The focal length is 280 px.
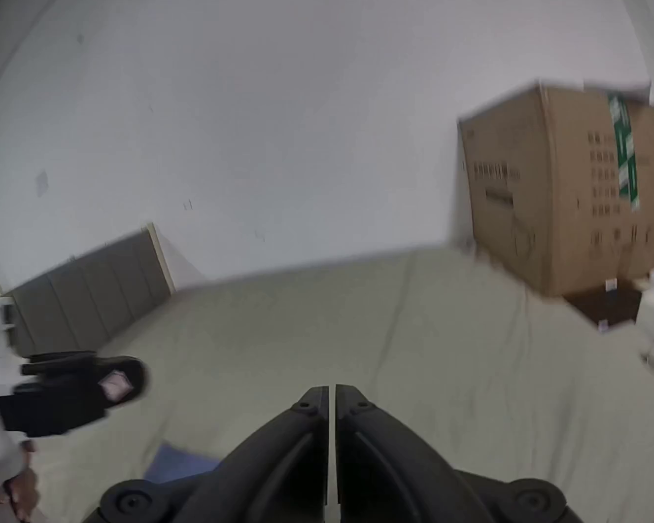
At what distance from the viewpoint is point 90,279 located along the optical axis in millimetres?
852

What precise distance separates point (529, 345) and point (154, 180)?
5.221 feet

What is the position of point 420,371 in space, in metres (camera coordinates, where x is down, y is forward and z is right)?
(0.193, 0.453, 0.166)

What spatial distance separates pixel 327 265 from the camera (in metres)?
1.148

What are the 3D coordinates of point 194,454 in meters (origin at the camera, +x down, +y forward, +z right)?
(0.309, 0.348, -0.216)

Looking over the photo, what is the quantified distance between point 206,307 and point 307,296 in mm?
414

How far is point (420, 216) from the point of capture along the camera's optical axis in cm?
112.0

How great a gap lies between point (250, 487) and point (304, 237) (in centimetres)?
117.9

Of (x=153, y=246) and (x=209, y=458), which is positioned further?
(x=153, y=246)

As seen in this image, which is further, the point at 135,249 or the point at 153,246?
the point at 153,246

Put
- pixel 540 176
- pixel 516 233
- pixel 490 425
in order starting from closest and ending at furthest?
pixel 490 425 → pixel 540 176 → pixel 516 233

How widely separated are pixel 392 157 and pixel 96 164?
163.0 centimetres

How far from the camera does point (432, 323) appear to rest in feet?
1.921

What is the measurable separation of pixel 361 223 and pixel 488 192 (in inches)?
20.66

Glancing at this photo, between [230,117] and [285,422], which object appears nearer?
[285,422]

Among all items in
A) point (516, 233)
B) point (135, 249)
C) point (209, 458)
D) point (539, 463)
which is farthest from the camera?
point (135, 249)

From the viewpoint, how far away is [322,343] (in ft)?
1.997

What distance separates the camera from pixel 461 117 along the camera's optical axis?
96.6cm

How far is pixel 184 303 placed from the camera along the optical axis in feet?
3.583

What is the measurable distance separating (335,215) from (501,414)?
0.973 m

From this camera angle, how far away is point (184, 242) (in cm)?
130.0

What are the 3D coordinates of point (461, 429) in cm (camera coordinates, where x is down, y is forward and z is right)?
(23.2, 31.5, 18.7)

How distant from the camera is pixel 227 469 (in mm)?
54
